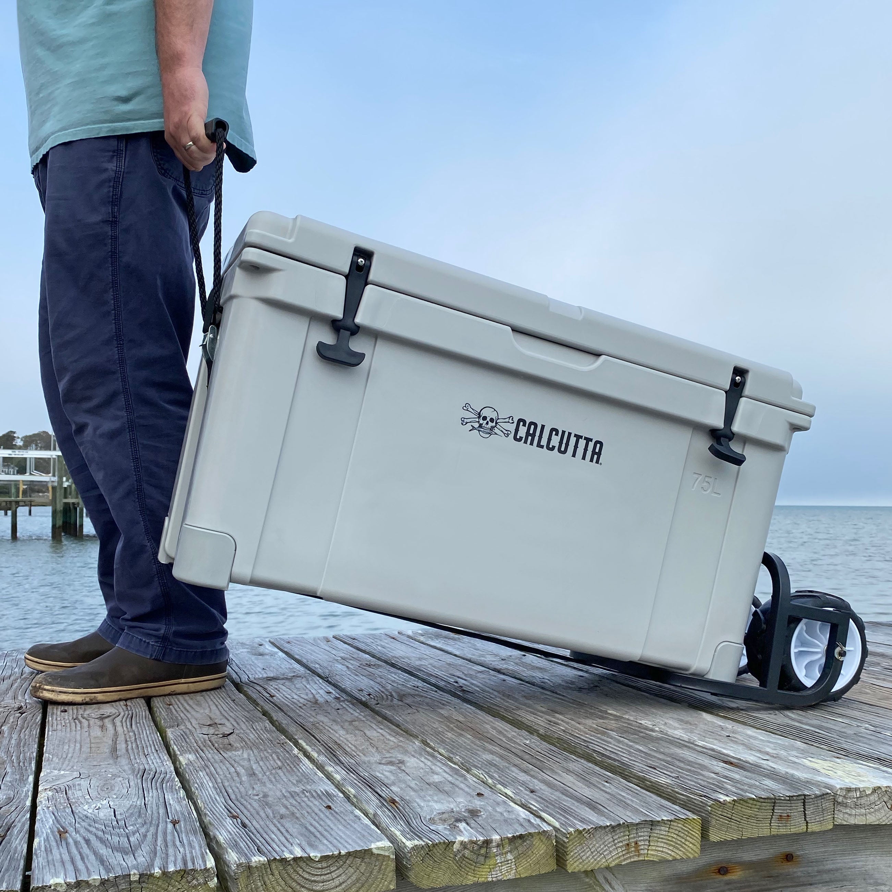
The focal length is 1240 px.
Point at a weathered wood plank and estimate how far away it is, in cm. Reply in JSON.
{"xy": [626, 746], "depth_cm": 165.4}
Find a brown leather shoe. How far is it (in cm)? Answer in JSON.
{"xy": [126, 680], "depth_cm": 183.3}
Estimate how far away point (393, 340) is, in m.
1.72
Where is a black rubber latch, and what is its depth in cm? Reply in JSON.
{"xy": [349, 313], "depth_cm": 168.6}
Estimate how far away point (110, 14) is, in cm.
187.3
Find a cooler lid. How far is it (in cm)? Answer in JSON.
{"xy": [516, 305], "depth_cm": 177.5}
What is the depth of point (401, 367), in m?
1.73
